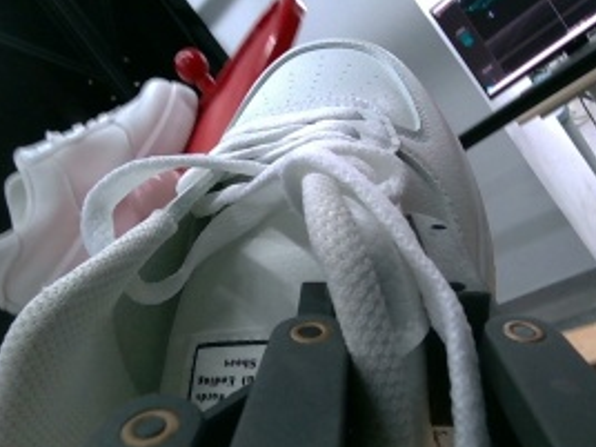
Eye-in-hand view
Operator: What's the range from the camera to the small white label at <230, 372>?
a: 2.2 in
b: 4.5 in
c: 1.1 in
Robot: b
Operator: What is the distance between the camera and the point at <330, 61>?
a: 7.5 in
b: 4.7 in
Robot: a
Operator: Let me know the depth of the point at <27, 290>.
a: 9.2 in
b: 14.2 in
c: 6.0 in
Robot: b
